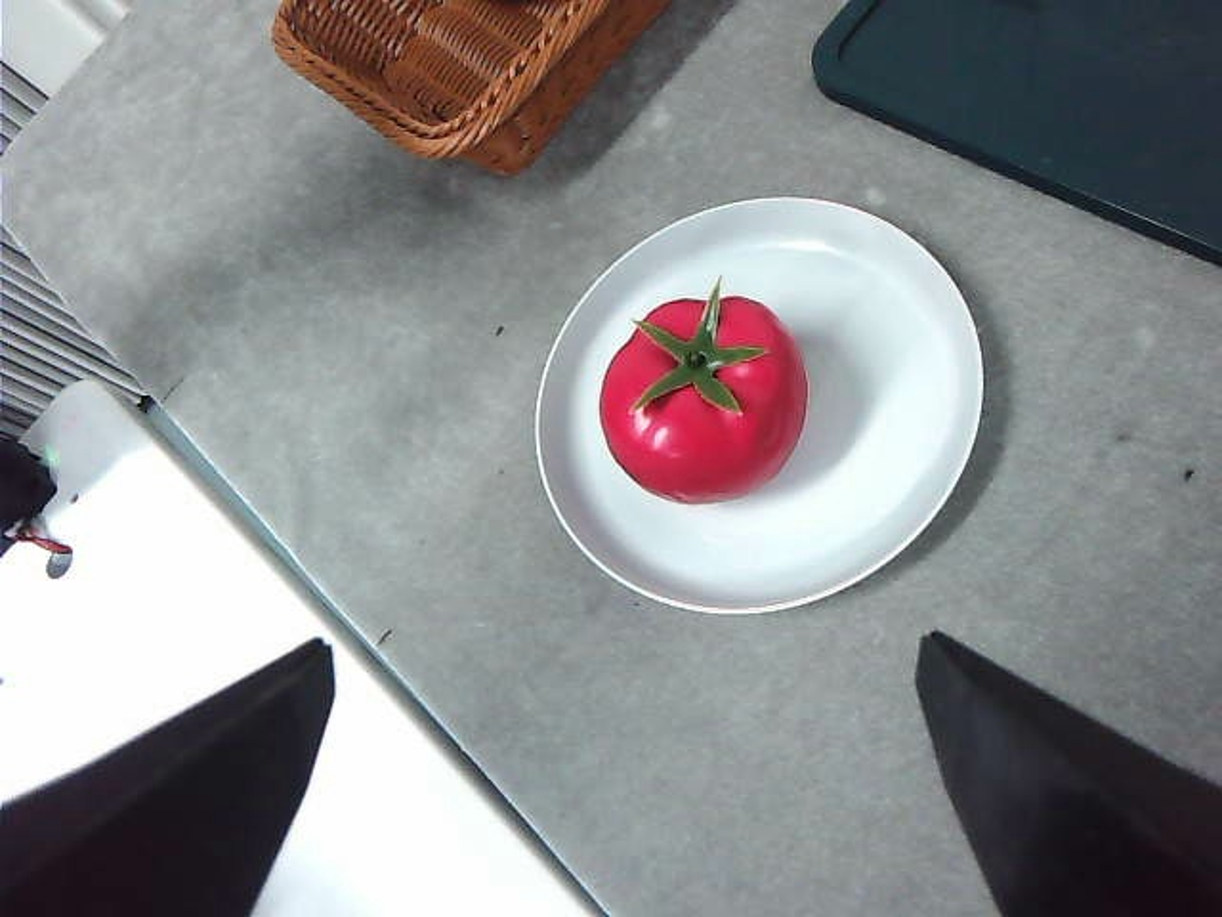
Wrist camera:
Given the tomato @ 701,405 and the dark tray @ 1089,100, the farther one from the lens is the dark tray.
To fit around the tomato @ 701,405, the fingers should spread 7.5 centimeters.
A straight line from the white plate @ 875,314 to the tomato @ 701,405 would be 10.3 centimeters long.
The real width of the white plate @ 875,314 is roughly 18.4 centimeters.
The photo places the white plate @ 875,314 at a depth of 36.1 centimeters.
